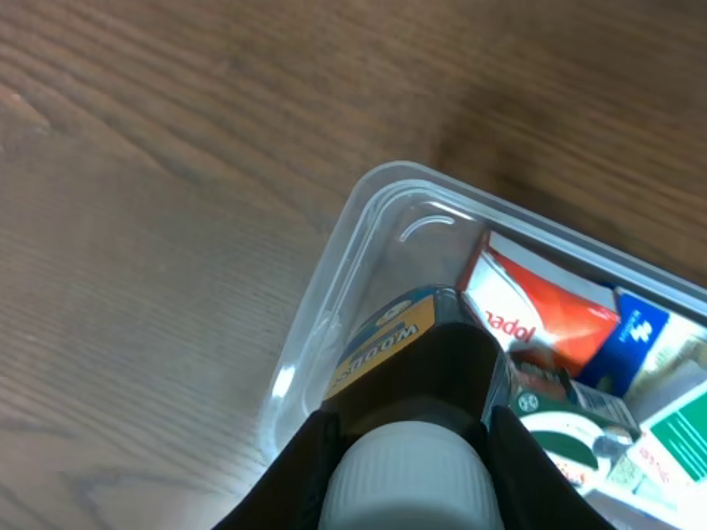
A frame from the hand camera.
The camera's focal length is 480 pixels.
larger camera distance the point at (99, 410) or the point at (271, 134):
the point at (99, 410)
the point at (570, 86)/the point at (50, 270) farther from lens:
the point at (50, 270)
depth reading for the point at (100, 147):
29.3 cm
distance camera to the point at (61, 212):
30.4 cm
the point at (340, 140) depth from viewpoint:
26.7 cm
